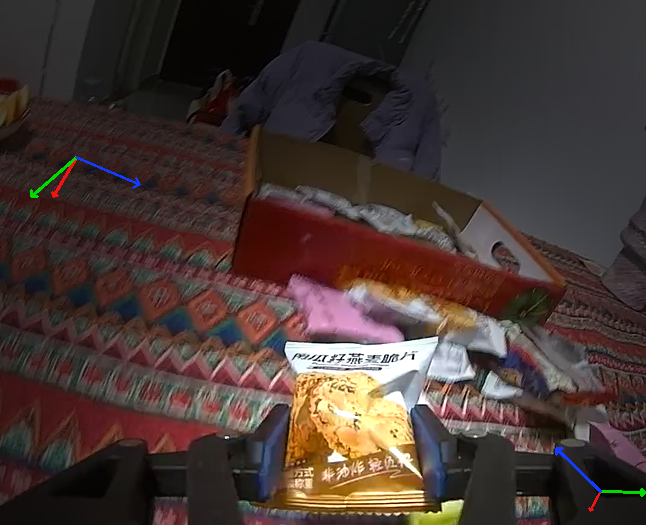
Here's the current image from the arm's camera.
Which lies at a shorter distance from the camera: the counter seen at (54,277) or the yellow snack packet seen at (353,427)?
the yellow snack packet

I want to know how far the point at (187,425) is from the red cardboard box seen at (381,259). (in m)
0.208 m

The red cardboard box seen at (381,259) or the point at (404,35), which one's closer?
the red cardboard box seen at (381,259)

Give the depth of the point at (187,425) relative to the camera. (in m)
0.222 m

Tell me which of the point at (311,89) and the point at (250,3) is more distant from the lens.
the point at (250,3)

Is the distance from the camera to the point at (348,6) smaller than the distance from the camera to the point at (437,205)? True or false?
false

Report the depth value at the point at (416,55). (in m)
2.663 m

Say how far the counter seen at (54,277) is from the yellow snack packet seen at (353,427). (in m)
0.253 m

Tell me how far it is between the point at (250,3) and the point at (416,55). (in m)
2.379 m

